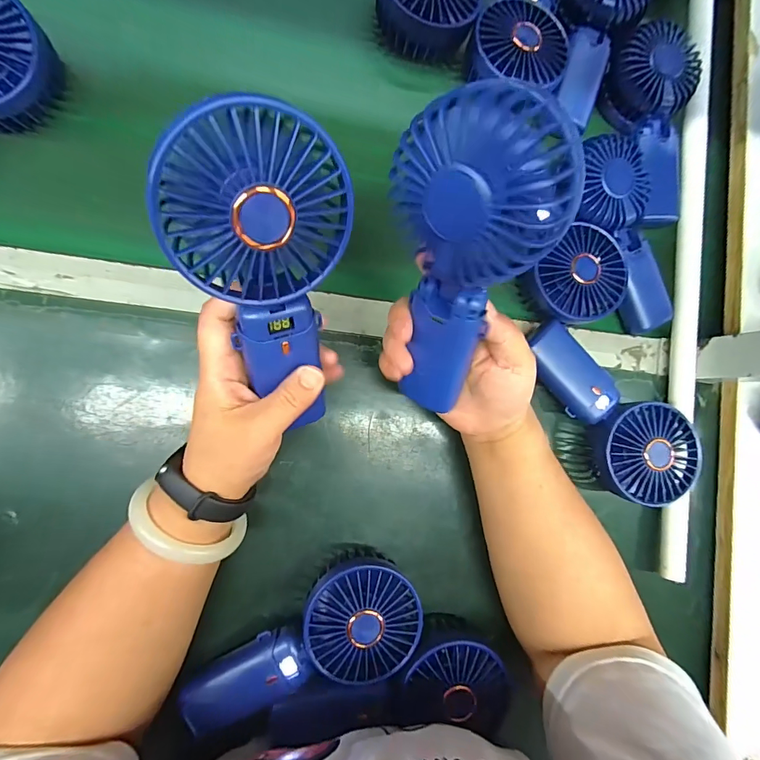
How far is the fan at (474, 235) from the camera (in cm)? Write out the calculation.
Endpoints: (573, 123), (401, 390)
Actual size: about 17.3 cm
Size in the image = sqrt((573 - 401)^2 + (390 - 123)^2) = 318 px
Focal length: about 410 px
Distance from the camera = focal length * actual size / size in the image = 410 * 17.3 / 318 = 22.3 cm
